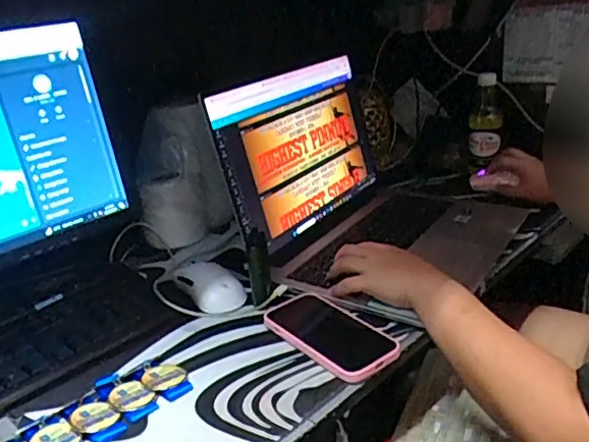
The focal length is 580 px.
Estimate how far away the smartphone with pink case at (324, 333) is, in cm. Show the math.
Endpoints: (274, 306), (381, 369)
Actual size ≈ 13.3 cm
Size in the image = sqrt((381 - 274)^2 + (369 - 306)^2) = 124 px
Depth = focal length * actual size / size in the image = 580 * 13.3 / 124 = 62.2 cm
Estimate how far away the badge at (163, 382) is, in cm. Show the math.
Endpoints: (140, 382), (190, 382)
Actual size ≈ 4.9 cm
Size in the image = 190 - 140 = 50 px
Depth = focal length * actual size / size in the image = 580 * 4.9 / 50 = 56.8 cm
